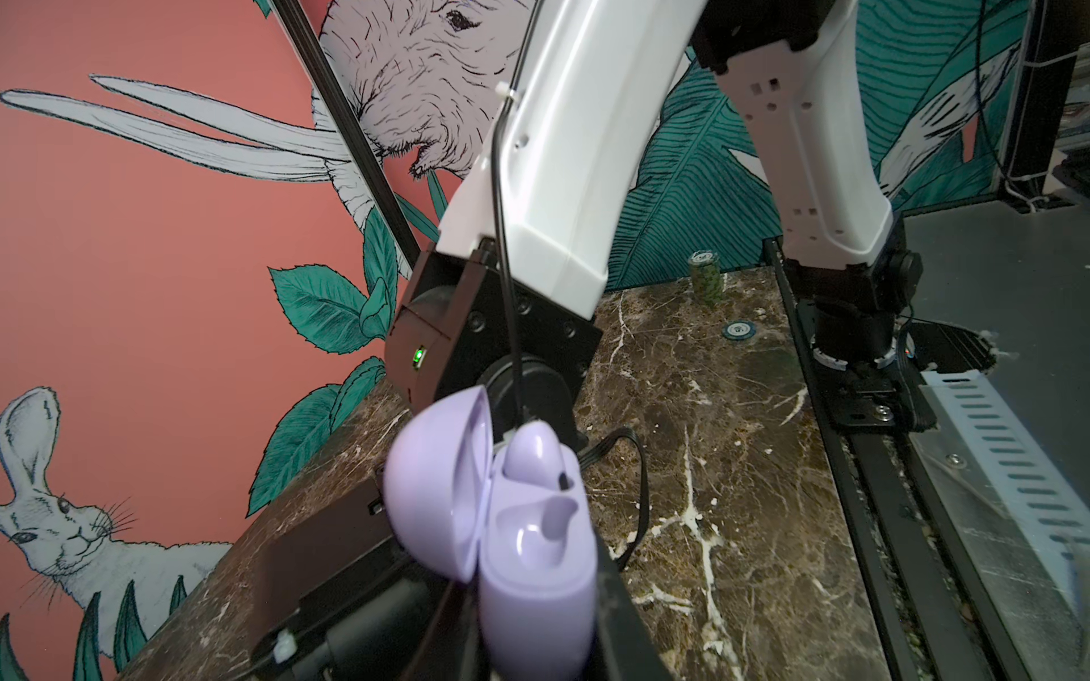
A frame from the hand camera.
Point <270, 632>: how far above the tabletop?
Approximately 239 mm

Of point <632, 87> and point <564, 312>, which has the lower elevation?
Point <564, 312>

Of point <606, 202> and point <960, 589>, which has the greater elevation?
Point <606, 202>

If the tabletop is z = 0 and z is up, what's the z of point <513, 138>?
Approximately 326 mm

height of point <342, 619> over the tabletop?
Approximately 227 mm

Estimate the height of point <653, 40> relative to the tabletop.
Approximately 335 mm

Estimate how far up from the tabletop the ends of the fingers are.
Approximately 251 mm

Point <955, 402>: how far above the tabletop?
Approximately 0 mm

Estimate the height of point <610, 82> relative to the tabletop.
Approximately 329 mm

